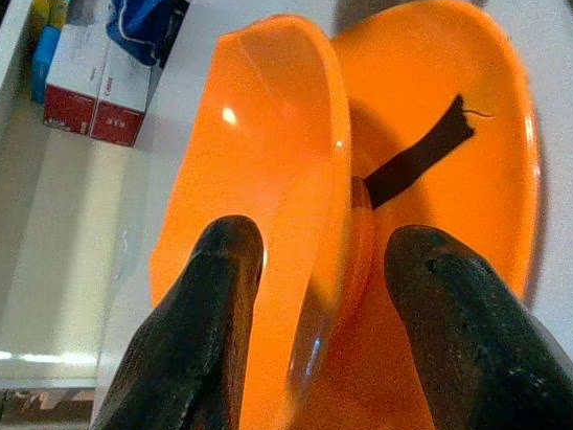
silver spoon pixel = can't see any silver spoon
